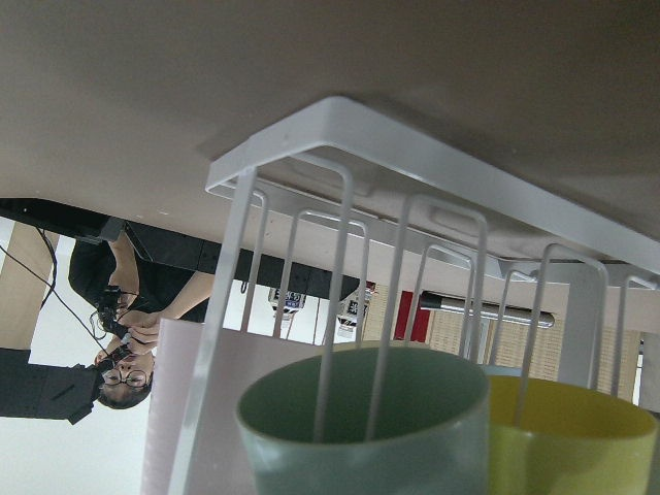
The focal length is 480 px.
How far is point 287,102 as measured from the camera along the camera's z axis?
0.148m

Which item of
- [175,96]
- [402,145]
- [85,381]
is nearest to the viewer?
[402,145]

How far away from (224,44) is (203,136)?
0.278 feet

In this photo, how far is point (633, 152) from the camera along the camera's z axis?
13.3 centimetres

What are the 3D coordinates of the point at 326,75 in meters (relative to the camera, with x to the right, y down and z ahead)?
(-0.001, -0.046, 0.126)

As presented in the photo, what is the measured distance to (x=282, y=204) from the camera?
0.261 m

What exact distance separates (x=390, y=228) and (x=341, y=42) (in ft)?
0.640

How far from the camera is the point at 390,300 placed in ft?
0.564

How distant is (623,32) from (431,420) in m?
0.130

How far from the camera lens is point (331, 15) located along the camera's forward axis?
0.099m

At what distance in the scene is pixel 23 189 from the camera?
523mm

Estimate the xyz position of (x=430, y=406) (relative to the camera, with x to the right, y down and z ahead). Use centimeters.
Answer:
(3.5, 5.5, 16.9)

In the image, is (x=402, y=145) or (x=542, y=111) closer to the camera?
(x=542, y=111)

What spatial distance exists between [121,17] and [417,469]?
0.131 metres

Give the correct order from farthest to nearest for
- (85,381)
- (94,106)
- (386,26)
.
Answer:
(85,381), (94,106), (386,26)

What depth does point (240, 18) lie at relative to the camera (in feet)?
0.352

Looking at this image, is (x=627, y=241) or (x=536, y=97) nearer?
(x=536, y=97)

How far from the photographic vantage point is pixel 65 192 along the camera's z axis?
0.475 m

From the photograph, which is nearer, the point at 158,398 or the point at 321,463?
the point at 321,463

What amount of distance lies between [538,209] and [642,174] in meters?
0.035

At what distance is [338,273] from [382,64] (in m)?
0.071

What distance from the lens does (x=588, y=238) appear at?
7.49 inches

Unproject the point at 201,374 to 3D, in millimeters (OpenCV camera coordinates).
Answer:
(-47, 45, 175)
